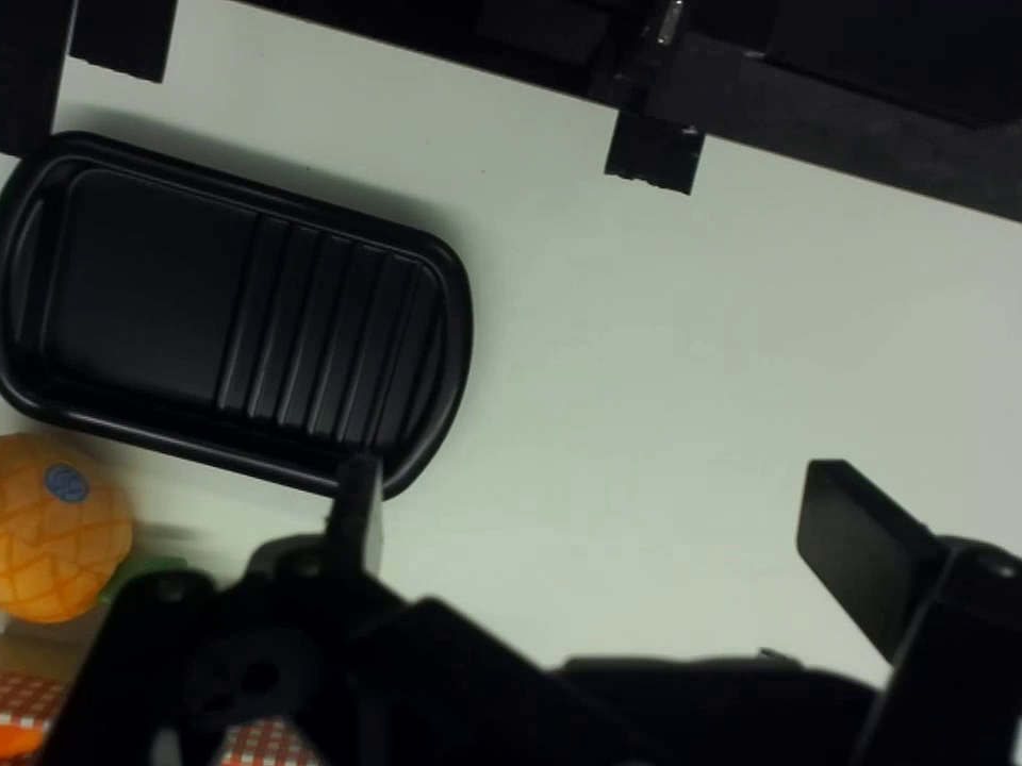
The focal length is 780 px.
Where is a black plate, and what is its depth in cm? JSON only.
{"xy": [228, 322], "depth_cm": 43.4}
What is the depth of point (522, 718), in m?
0.078
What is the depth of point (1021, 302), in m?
0.444
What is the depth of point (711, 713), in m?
0.088
